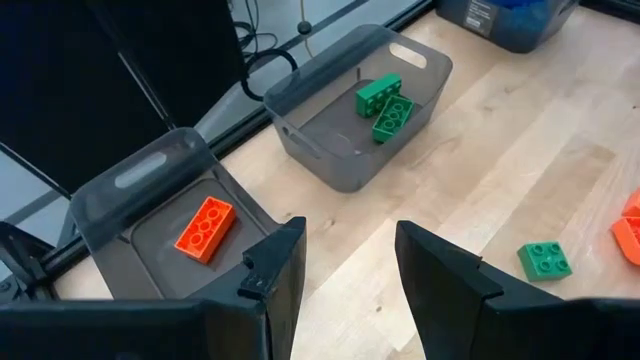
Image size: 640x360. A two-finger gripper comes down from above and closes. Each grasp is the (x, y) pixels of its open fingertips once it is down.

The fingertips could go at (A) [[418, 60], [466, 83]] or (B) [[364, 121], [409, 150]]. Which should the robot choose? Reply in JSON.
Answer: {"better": "B", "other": "finger_hits_object"}

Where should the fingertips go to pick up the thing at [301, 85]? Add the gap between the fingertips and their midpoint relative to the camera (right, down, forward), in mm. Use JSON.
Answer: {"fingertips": [[365, 120], [409, 148]], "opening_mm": 67, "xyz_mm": [77, -60, 388]}

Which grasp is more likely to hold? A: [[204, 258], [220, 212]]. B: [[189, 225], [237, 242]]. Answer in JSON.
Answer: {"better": "B", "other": "too_narrow"}

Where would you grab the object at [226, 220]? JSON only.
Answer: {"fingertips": [[183, 222], [241, 248]]}

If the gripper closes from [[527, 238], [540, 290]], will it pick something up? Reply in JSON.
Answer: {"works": true}

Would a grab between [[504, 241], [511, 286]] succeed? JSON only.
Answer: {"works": false, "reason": "misses"}

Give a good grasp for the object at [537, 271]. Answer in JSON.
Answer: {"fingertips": [[512, 264], [570, 262]]}

